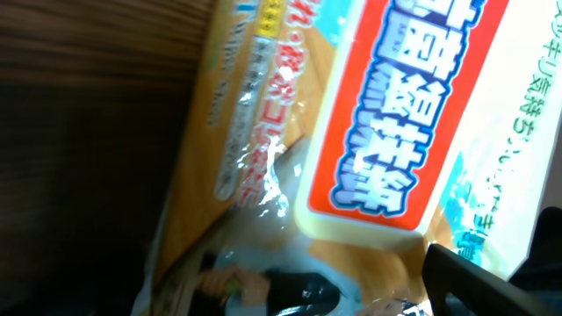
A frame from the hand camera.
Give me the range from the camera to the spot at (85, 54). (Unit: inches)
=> 2.7 in.
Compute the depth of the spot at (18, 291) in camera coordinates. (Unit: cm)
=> 7.2 cm.
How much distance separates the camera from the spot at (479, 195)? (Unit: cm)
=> 9.9 cm.
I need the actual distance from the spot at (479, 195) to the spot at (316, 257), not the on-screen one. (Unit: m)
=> 0.062 m.
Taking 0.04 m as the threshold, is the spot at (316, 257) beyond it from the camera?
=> Yes.
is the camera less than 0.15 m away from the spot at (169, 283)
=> Yes.
